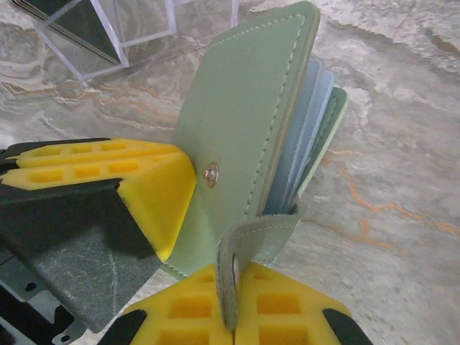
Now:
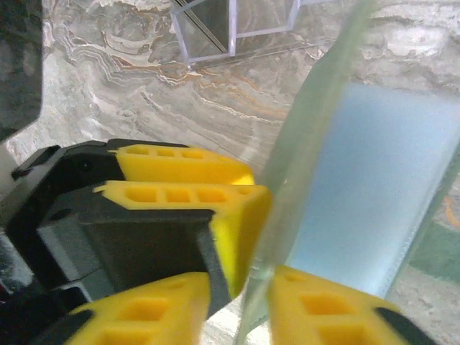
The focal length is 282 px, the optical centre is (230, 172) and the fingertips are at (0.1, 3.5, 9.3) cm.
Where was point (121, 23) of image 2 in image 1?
[6, 45]
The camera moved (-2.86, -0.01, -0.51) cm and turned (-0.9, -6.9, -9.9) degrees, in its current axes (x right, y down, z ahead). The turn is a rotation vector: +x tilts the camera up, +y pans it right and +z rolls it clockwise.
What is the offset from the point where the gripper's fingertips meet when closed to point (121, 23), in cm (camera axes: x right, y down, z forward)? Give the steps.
Match in image 1: (6, 45)
Lens distortion: small
Corrected for the turn = (6, 45) rotated by (0.9, 6.9, 9.9) degrees = (78, 18)
Disparity in x = 78 - 121 = -43 px
Pixels from centre = 78 - 230 = -152 px
Depth = (focal length * move right - pixels from centre * move ahead) / disparity = (282 * (-2.86) - (-152) * (-0.51)) / (-43) = (-806.52 - 77.52) / (-43) = -884.04 / (-43) = 20.6 cm
Right of the camera ~ -8.1 cm
Down from the camera ~ -11.1 cm
Offset = (right, down, depth) - fingertips = (-8.1, -11.1, 20.6) - (0.1, 3.5, 9.3) = (-8.2, -14.6, 11.3) cm
Would closing now pinch that exact spot? no
